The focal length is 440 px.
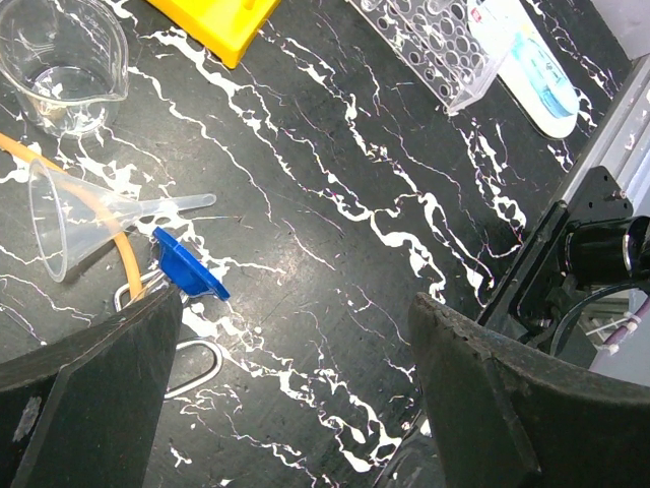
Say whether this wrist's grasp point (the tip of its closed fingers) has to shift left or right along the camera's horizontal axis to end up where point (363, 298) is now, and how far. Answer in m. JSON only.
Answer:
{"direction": "right", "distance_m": 0.040}

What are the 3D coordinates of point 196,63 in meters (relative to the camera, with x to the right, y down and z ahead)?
(-0.087, -0.121, 0.291)

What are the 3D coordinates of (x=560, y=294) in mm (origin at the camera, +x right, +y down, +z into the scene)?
(213, 46, 410)

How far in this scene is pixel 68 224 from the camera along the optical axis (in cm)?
24.5

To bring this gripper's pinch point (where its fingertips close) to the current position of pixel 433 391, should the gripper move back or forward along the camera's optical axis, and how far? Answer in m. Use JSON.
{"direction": "back", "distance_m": 0.024}

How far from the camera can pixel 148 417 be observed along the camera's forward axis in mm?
119

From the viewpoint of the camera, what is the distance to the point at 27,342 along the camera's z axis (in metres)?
0.233

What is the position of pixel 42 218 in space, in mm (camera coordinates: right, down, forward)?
(-163, -15, 241)

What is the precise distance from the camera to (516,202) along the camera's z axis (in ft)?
1.363

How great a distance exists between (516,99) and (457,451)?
1.311ft

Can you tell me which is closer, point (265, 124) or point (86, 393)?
point (86, 393)

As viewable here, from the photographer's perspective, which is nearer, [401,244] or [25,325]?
[25,325]

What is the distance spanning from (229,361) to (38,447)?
220 millimetres

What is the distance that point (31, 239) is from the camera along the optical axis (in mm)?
238

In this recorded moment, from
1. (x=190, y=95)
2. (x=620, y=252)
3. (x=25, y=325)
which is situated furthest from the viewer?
(x=620, y=252)

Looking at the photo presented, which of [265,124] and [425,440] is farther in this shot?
[425,440]

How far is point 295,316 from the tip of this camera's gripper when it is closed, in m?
0.162

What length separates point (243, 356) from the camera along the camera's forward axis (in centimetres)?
28.7

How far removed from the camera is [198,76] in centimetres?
29.1

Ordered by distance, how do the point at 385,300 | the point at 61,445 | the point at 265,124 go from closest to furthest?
the point at 61,445 → the point at 265,124 → the point at 385,300

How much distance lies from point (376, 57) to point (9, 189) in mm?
279

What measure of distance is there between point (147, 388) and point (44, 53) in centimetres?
23.4

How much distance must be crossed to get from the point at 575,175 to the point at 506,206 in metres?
0.105

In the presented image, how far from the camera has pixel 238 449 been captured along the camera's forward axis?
28.0 centimetres

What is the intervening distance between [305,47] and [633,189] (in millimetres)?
400

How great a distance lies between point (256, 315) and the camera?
0.294m

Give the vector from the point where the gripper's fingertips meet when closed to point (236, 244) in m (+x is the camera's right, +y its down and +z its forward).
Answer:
(-0.048, -0.019, 0.144)
